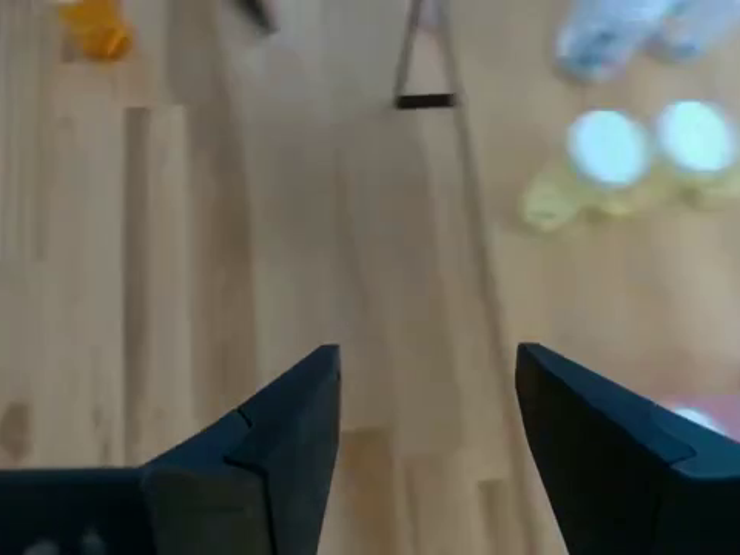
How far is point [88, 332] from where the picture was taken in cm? 33.3 cm
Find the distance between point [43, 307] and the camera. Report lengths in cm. 33.5 cm
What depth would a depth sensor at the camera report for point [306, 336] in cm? 34.4 cm
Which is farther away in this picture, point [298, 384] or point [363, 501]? Point [363, 501]
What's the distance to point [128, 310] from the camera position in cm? 33.9 cm
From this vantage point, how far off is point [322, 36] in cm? 40.1 cm
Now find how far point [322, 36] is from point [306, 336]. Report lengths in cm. 24.0 cm
